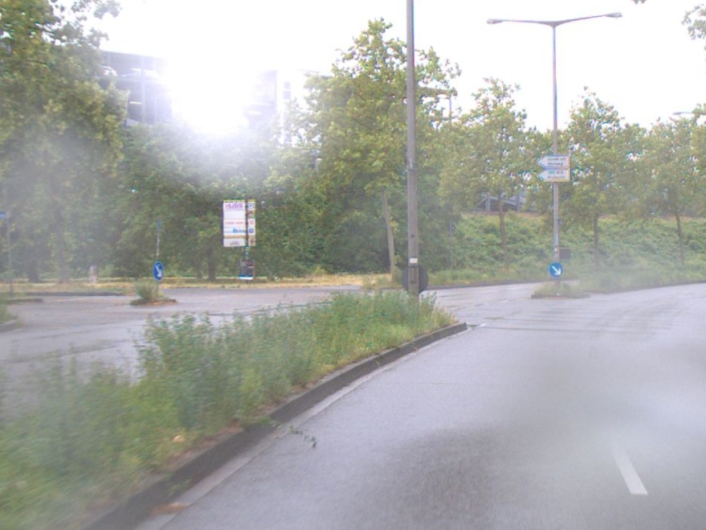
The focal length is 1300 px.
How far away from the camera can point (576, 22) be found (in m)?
48.6

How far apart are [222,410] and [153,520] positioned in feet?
9.01

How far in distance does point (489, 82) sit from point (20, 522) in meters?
69.9

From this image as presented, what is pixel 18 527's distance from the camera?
618 centimetres

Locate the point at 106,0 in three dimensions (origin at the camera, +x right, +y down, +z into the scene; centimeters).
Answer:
(-528, -544, 2860)

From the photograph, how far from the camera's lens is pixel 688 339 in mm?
26153

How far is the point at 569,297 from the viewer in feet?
158

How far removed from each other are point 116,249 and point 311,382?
61.8 meters

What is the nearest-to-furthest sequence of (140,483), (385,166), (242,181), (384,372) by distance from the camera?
(140,483)
(384,372)
(385,166)
(242,181)

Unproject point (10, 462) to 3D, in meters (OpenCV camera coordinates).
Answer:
(-2.13, 1.17, 8.35)

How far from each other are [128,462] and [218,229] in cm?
5656

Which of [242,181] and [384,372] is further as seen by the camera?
[242,181]

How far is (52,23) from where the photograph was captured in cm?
2613

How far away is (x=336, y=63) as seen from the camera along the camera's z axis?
189 ft

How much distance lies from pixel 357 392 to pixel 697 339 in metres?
13.1

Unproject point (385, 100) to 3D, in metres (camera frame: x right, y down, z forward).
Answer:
(1.46, -6.81, 56.52)

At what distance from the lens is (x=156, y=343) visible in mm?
12941

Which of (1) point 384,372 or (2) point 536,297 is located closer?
(1) point 384,372

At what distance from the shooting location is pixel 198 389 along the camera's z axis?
9745 millimetres

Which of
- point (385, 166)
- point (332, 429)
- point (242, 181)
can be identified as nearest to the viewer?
point (332, 429)

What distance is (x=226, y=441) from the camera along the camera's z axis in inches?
396

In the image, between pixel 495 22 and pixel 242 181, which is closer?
pixel 495 22

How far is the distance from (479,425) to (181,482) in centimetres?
510
